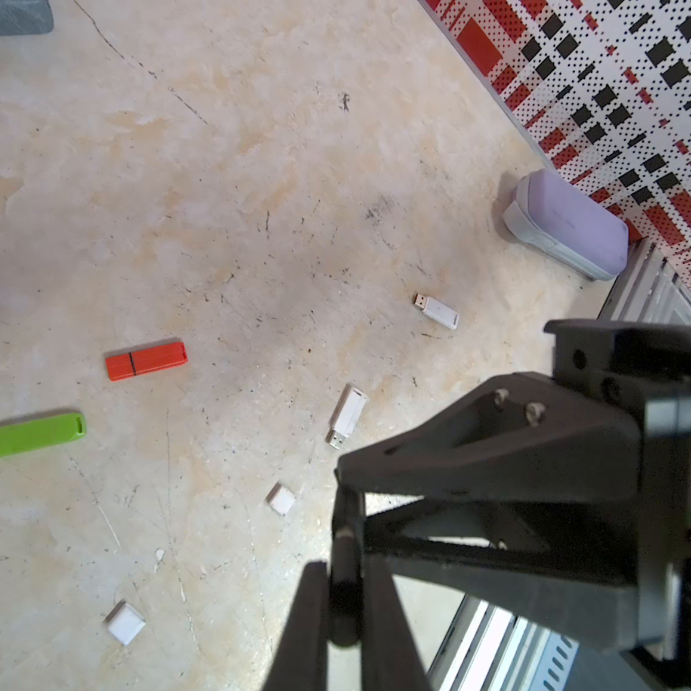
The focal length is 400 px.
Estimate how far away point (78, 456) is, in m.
0.29
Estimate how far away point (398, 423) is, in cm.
39.2
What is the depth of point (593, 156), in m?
0.59
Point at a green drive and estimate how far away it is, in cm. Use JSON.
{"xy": [33, 434], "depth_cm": 27.2}
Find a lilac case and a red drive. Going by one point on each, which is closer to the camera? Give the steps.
Lilac case: at (571, 227), depth ≈ 48.0 cm
Red drive: at (147, 360), depth ≈ 30.8 cm
Depths: 30.8 < 48.0
Answer: red drive
